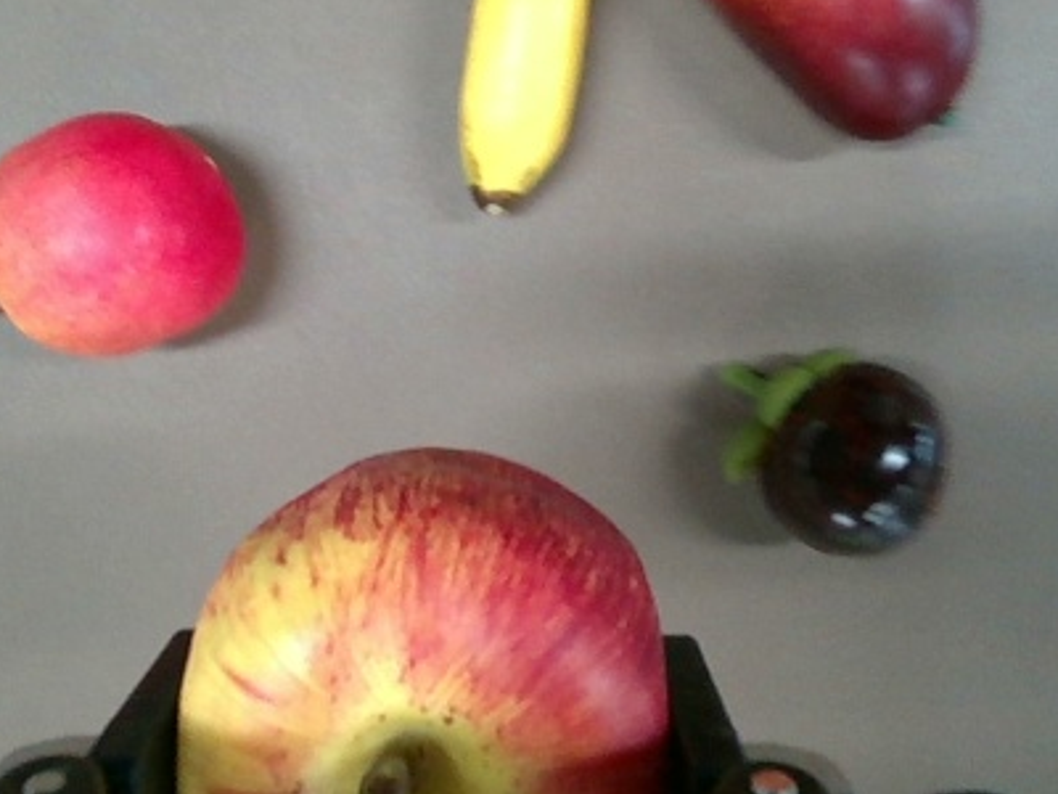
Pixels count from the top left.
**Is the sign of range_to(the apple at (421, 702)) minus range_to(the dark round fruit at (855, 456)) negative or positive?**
negative

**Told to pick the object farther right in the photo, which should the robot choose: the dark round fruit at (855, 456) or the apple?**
the dark round fruit

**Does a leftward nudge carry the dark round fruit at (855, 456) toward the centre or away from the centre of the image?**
toward the centre

